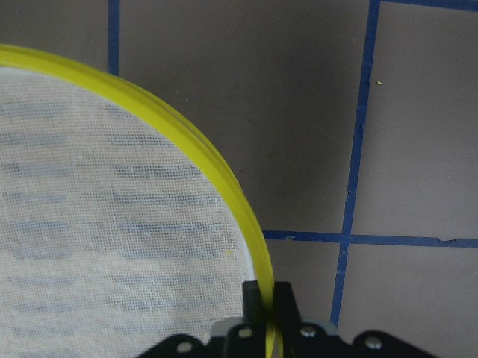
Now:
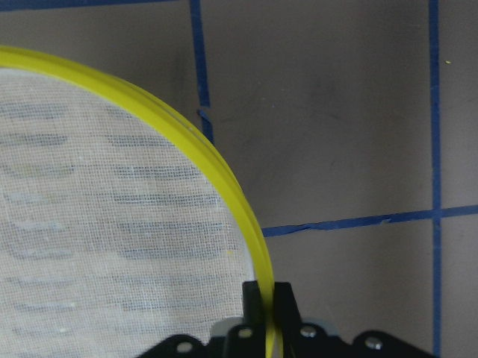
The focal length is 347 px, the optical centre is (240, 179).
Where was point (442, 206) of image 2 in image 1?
[352, 232]
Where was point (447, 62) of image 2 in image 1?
[379, 82]
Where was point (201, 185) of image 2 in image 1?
moved
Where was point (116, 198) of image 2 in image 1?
moved
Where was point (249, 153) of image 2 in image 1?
hidden
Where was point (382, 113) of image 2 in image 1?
[301, 126]
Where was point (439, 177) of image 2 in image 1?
[353, 201]
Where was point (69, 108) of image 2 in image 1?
moved
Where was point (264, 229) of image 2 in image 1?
hidden
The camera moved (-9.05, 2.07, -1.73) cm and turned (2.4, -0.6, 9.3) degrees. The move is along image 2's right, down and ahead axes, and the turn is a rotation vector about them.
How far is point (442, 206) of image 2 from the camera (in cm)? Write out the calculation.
Match in image 1: (352, 232)
Lens distortion: small
With the camera's turn undone = (352, 232) rotated by (-2.4, 0.6, -9.3) degrees = (365, 228)
Parallax in x = 365 - 442 = -77 px
Pixels from centre = 365 - 240 = 125 px
Depth = (focal length · move right - pixels from centre · move ahead) / parallax = (347 · (-9.05) - 125 · (-1.73)) / (-77) = (-3140.35 - (-216.25)) / (-77) = -2924.1 / (-77) = 38.0 cm
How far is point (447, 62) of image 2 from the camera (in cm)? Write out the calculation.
Match in image 1: (379, 82)
Lens distortion: small
With the camera's turn undone = (379, 82) rotated by (-2.4, 0.6, -9.3) degrees = (365, 76)
Parallax in x = 365 - 447 = -82 px
Pixels from centre = 365 - 240 = 125 px
Depth = (focal length · move right - pixels from centre · move ahead) / parallax = (347 · (-9.05) - 125 · (-1.73)) / (-82) = (-3140.35 - (-216.25)) / (-82) = -2924.1 / (-82) = 35.7 cm
